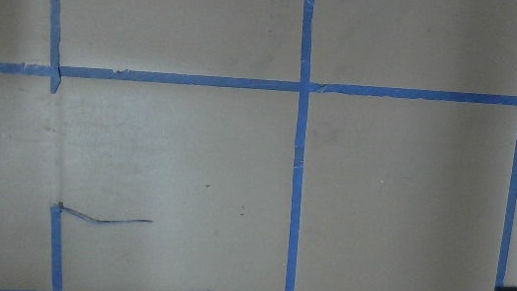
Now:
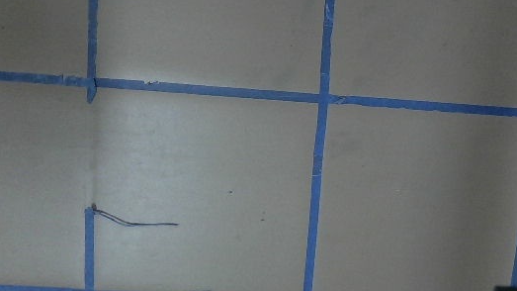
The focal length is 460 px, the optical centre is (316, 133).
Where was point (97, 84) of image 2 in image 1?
[61, 73]
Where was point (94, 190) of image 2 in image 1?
[60, 186]
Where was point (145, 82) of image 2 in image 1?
[114, 71]
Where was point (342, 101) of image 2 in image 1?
[324, 89]
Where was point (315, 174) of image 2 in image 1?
[297, 166]
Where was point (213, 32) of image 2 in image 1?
[186, 17]
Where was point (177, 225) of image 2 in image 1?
[151, 222]
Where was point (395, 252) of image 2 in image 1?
[380, 245]
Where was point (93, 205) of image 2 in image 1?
[60, 202]
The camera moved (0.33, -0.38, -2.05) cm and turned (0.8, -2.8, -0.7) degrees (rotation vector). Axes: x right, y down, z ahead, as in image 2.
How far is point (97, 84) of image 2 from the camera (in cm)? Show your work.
Same point in image 1: (61, 73)
Lens distortion: small
With the camera's turn undone = (61, 73) rotated by (-0.8, 2.8, 0.7) degrees = (91, 78)
Shift in x = 91 - 97 = -6 px, too small to triangulate
Estimated depth ~ 48.4 cm
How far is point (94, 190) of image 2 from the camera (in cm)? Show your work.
Same point in image 1: (60, 186)
Lens distortion: small
With the camera's turn undone = (60, 186) rotated by (-0.8, 2.8, 0.7) degrees = (88, 188)
Shift in x = 88 - 94 = -6 px, too small to triangulate
Estimated depth ~ 50.1 cm
